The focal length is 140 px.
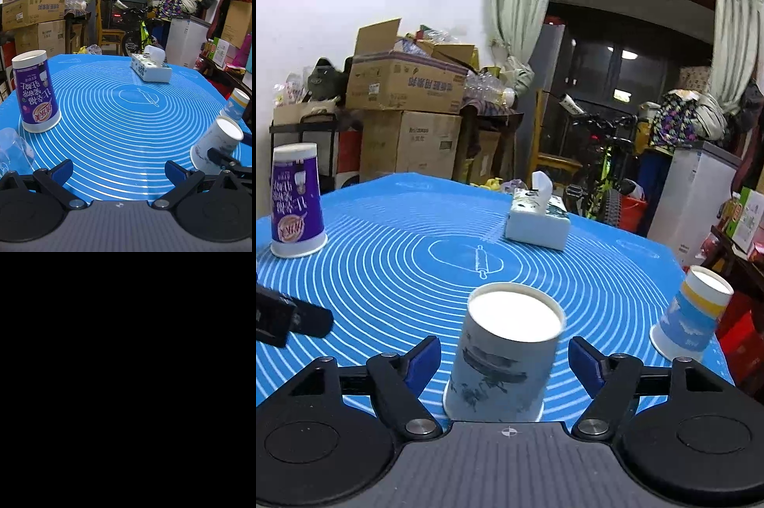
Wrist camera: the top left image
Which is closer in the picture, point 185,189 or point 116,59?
point 185,189

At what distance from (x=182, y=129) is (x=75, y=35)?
156.3cm

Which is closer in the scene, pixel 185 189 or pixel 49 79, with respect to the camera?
pixel 185 189

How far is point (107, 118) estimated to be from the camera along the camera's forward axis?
10.44 inches

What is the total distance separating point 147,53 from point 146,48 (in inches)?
0.76

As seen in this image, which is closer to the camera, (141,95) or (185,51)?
(141,95)

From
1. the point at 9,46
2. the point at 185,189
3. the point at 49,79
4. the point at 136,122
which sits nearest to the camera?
the point at 185,189

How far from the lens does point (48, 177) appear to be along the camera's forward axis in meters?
0.078

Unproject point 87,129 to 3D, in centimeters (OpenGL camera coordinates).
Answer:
(-6.4, -0.6, -23.7)

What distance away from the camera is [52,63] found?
0.460m

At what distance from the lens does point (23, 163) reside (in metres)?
0.153

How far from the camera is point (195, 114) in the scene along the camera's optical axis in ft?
1.045

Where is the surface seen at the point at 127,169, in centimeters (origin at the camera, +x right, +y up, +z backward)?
(0.2, -5.9, -19.2)

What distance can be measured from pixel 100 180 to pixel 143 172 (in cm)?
5.9

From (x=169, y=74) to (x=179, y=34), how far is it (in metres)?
1.372

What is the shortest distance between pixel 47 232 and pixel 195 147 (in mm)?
227

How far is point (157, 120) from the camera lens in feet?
0.924

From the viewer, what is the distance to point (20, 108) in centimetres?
18.8

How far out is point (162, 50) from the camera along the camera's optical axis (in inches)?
14.12

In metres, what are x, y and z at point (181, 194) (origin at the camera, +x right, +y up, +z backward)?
(0.030, -0.036, -0.066)

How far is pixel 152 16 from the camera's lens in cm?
188.2

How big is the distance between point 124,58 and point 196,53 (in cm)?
111.6

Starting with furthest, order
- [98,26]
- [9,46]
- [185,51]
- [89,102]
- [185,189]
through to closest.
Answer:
[98,26]
[185,51]
[9,46]
[89,102]
[185,189]
